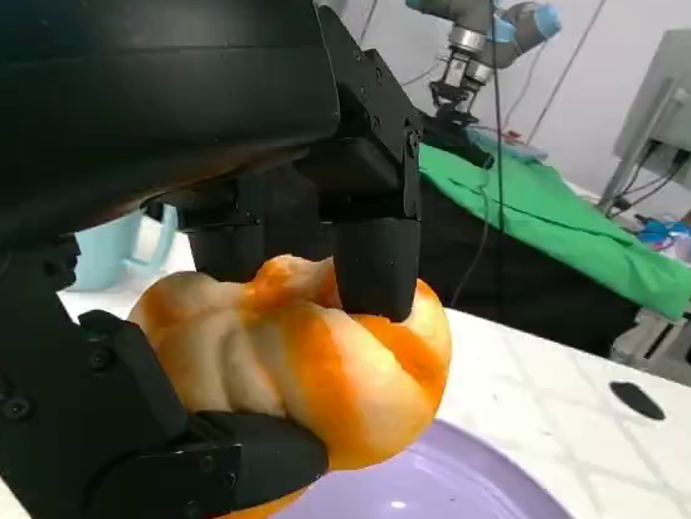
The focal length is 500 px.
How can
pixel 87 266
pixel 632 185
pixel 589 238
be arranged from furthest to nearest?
pixel 632 185, pixel 589 238, pixel 87 266

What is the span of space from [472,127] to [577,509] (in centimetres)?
116.7

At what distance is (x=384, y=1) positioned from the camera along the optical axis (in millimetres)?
1813

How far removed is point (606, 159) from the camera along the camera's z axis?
200.9cm

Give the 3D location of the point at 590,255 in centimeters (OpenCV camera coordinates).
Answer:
(36.0, -0.6, 72.3)

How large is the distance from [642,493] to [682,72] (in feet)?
3.957

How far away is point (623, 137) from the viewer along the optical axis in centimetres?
136.5

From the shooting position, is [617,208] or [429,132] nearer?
[429,132]

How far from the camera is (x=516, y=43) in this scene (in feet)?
3.962

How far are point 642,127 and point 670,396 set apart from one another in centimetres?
92.2

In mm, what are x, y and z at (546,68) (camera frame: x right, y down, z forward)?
(776, -738, 1910)

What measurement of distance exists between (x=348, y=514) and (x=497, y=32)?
3.751 feet

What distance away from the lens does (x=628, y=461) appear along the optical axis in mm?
411

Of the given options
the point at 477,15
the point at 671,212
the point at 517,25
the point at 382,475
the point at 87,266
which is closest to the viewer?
the point at 382,475

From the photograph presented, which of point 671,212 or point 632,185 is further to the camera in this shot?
point 671,212

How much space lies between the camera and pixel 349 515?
25.4 cm

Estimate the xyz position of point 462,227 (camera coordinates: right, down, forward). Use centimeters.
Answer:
(16.9, -4.6, 71.8)

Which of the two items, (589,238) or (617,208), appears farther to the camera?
(617,208)

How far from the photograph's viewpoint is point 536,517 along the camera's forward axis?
28.2cm

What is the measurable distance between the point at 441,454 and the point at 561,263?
0.510 meters

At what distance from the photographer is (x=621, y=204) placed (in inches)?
52.98

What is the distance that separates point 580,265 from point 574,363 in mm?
215

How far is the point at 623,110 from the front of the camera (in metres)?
1.928
